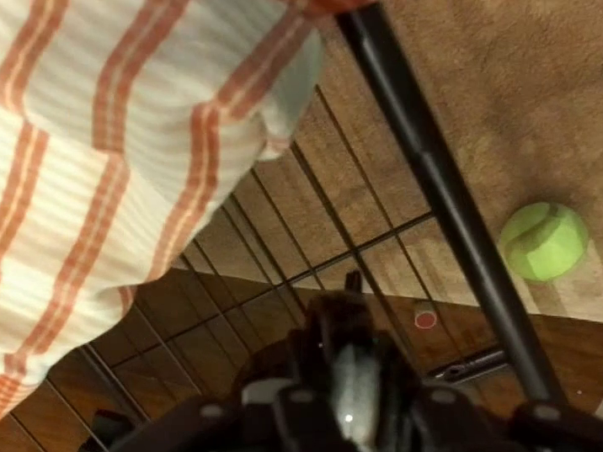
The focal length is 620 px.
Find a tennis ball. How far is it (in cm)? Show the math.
Location: (544, 242)
Opposite edges: (526, 206), (560, 275)
Apparent size = √((560 − 526)² + (275 − 206)²) = 77 px
Physical size ≈ 6.2 cm
Distance = focal length × physical size / apparent size = 620 × 6.2 / 77 = 49.9 cm
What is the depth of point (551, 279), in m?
0.552
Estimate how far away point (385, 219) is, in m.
0.533
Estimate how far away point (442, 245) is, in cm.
54.4
